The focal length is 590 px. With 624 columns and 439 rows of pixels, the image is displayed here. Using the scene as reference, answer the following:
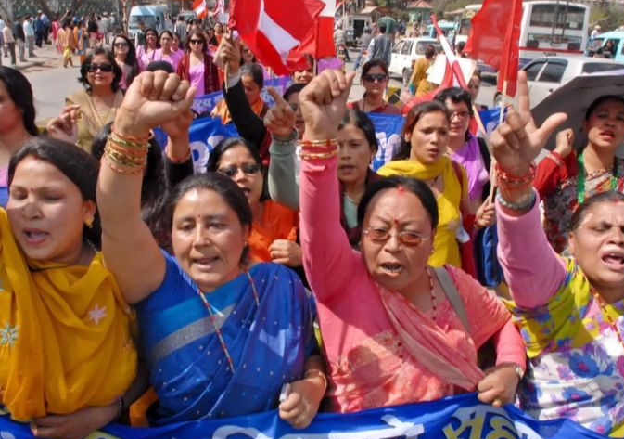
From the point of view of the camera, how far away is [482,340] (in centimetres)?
191

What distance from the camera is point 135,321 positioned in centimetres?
167

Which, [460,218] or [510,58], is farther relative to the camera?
[510,58]

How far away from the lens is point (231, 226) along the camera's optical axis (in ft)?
5.62

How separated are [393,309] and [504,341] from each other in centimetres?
41

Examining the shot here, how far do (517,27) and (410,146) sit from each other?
3.34 ft

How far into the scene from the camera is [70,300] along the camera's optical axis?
153cm

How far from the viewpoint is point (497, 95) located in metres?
12.1

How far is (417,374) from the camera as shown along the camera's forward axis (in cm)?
175

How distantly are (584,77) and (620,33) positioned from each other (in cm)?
2238

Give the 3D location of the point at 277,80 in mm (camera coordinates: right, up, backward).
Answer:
(-357, 1439, -6068)

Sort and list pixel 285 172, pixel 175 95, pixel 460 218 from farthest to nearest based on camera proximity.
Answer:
pixel 460 218 > pixel 285 172 > pixel 175 95

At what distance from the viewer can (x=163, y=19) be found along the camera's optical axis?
34299 mm

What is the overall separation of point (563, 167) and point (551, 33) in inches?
878

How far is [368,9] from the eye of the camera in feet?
175

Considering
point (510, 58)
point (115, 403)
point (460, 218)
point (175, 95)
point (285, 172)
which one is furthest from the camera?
point (510, 58)

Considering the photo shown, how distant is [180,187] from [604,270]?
1308 millimetres

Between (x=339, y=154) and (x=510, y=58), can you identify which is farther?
(x=510, y=58)

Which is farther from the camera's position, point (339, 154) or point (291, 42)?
point (291, 42)

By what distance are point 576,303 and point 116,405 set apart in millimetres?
1363

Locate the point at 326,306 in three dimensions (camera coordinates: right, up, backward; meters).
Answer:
(0.04, -0.26, -1.78)

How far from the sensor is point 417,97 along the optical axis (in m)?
5.15

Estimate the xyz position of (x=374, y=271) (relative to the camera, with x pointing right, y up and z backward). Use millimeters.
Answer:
(182, -153, -1753)
